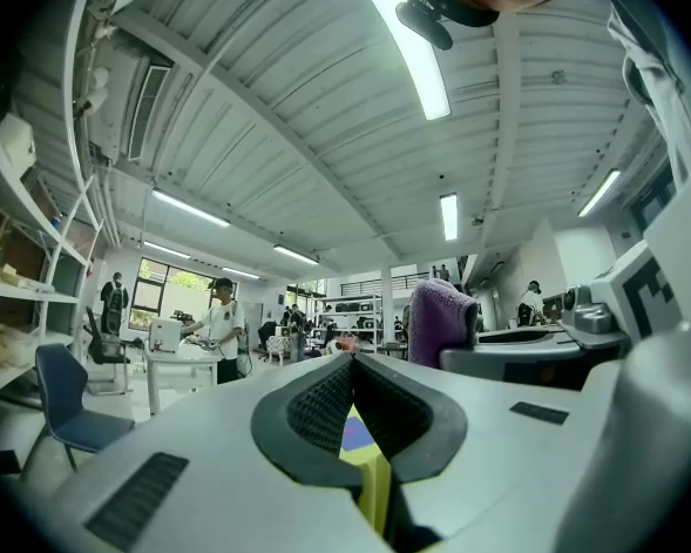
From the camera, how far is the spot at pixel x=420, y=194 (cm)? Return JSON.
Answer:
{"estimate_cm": 241.8}
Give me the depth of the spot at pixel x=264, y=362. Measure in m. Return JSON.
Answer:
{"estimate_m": 4.588}
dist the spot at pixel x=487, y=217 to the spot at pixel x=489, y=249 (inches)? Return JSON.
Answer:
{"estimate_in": 58.1}
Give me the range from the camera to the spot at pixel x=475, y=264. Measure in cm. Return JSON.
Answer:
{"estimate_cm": 449.2}
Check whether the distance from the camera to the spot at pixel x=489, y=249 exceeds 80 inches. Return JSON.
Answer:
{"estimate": true}
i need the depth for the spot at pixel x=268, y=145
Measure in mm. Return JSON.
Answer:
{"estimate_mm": 1632}
